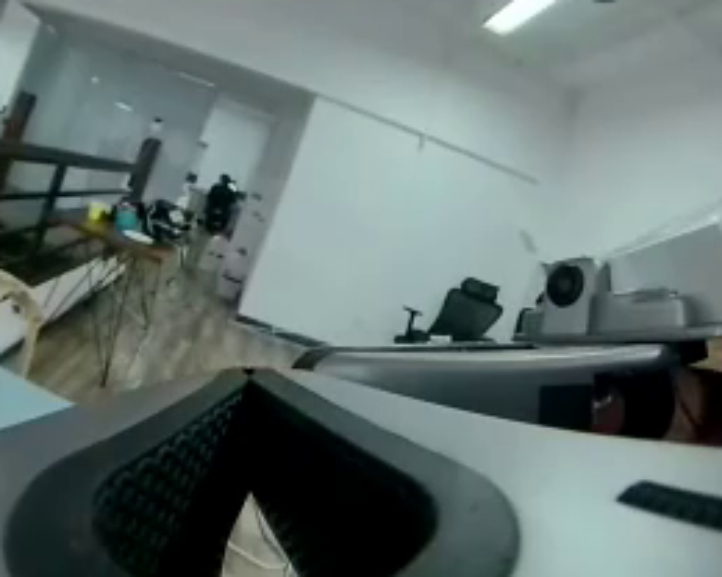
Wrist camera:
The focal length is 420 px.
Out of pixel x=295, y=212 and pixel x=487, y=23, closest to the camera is pixel x=487, y=23.
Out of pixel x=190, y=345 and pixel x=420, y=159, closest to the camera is pixel x=190, y=345.
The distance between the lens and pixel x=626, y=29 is 2.83 m.
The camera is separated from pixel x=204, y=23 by 3.00 m.
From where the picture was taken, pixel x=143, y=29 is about 2.88 m away.
